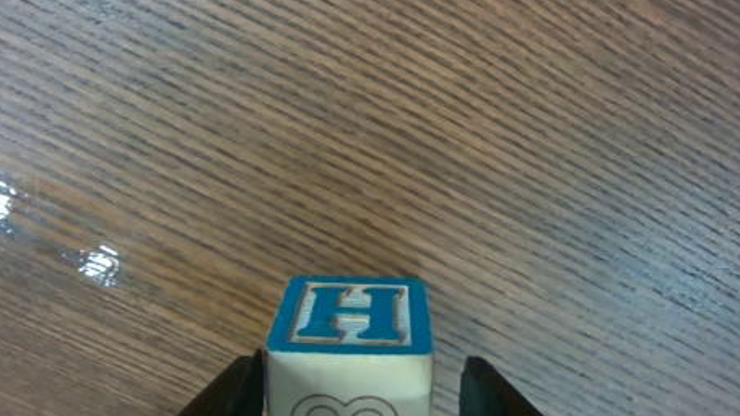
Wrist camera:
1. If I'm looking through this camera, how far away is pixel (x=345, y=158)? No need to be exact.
roughly 11 centimetres
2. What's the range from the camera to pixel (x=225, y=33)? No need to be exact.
roughly 10 centimetres
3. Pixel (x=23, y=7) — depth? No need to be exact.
roughly 10 centimetres
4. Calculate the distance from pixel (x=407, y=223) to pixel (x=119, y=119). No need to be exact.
roughly 6 centimetres
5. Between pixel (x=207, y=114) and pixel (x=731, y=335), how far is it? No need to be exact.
roughly 13 centimetres
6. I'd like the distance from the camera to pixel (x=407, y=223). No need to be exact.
roughly 12 centimetres
